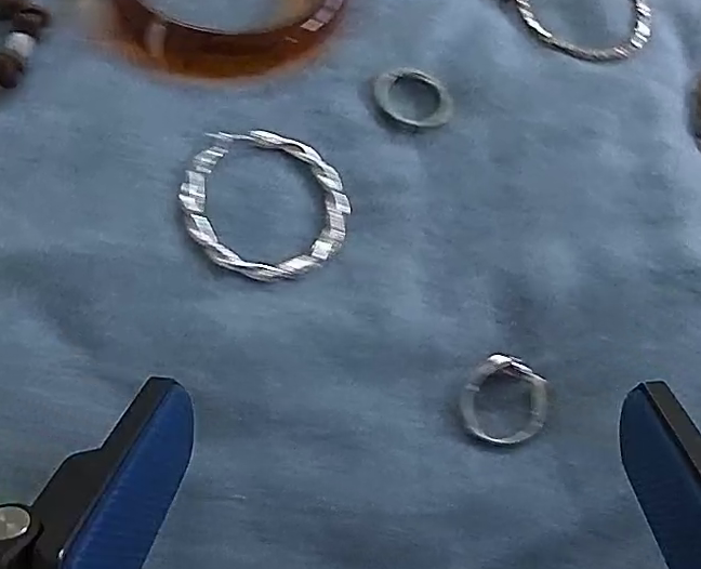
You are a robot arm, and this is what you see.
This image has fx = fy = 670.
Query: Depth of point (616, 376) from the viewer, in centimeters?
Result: 15.0 centimeters
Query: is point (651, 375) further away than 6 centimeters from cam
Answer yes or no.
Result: Yes
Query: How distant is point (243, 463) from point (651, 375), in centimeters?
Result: 9.7 centimeters
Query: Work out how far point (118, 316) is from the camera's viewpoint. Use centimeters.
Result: 14.1 centimeters
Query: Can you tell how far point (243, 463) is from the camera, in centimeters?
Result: 13.1 centimeters
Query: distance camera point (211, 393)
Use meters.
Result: 0.137 meters
